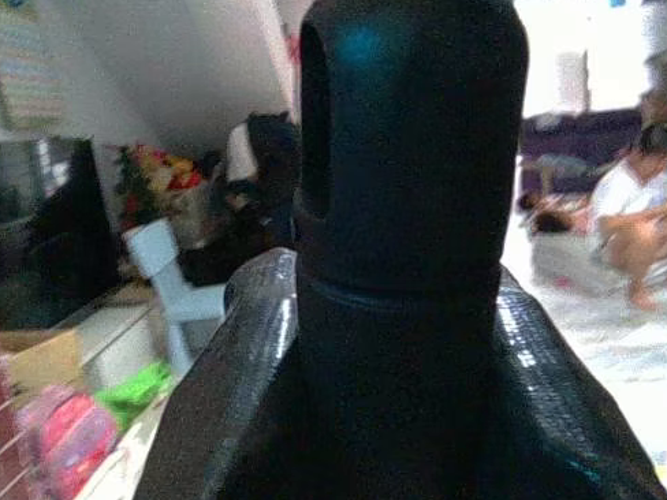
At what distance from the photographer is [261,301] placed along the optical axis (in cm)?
7.1

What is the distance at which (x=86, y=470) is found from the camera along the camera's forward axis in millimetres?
981

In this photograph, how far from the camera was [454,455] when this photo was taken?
6.6cm

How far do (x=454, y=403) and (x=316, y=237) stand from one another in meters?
0.025

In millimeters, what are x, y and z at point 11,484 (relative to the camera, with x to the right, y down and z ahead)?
(-414, 301, 714)

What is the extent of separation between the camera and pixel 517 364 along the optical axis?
6.4cm

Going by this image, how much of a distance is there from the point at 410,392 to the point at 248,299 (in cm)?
2.4

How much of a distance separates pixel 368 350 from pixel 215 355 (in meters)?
0.019

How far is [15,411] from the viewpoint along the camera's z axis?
737 mm

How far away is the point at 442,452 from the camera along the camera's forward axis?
0.215ft

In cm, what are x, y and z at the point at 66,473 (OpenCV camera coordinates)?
(-45.1, 37.7, 93.6)

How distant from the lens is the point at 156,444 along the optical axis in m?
0.059

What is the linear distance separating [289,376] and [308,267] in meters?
0.013

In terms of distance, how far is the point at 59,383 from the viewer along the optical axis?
1.092m

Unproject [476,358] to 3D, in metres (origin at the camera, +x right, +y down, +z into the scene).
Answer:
(0.016, 0.012, 0.062)

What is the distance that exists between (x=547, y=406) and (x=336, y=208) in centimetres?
3.1

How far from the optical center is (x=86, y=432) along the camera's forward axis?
1.001 m
